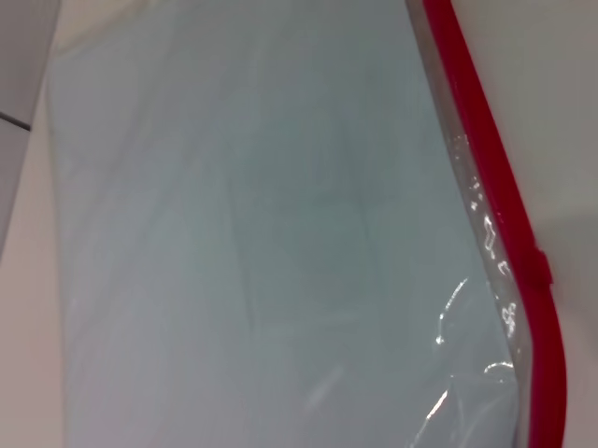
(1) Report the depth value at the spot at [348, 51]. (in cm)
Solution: 24.6 centimetres
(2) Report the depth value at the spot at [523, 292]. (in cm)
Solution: 18.8 centimetres
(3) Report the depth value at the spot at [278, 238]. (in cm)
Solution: 23.9 centimetres
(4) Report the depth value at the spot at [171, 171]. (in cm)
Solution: 27.9 centimetres
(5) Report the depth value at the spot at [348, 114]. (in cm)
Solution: 23.8 centimetres
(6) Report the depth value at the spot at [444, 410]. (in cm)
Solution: 19.0 centimetres
